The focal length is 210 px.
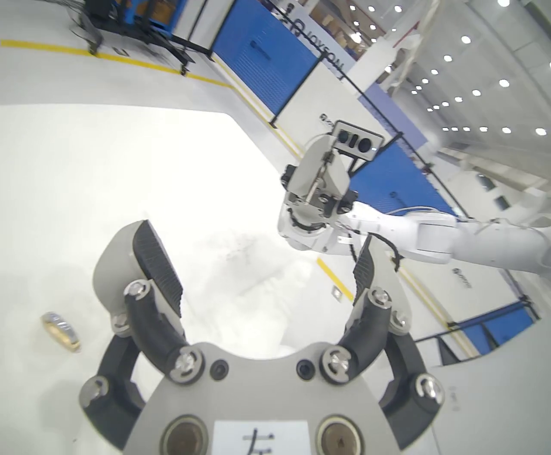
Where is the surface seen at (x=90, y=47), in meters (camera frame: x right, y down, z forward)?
(-1.386, -1.405, 1.432)

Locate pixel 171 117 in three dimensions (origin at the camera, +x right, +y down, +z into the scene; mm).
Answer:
(-257, -291, 531)

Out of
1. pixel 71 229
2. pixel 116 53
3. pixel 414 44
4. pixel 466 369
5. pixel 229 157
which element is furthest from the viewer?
pixel 414 44

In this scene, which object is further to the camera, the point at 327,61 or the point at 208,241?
the point at 327,61

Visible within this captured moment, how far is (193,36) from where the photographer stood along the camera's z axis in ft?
8.937

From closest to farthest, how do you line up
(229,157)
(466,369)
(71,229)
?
1. (71,229)
2. (466,369)
3. (229,157)

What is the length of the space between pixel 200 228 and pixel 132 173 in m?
0.160

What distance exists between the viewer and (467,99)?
15.117 feet

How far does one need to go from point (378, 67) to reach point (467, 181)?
11.813 feet

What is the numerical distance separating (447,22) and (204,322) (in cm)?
654.6

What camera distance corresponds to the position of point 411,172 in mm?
2576

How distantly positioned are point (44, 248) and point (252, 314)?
1.047 ft

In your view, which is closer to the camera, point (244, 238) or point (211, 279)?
point (211, 279)

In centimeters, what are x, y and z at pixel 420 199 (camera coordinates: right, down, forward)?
(202.0, -37.7, 264.7)

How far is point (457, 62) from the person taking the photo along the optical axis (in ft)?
13.357

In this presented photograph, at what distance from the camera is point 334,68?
255.2 centimetres

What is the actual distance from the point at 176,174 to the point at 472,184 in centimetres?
691.3

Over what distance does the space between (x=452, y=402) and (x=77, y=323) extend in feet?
1.685

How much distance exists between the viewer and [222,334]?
0.326 m

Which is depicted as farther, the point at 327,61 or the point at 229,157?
the point at 327,61

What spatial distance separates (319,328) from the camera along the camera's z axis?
1.466 metres

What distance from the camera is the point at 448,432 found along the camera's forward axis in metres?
0.239

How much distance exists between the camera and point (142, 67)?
71.60 inches
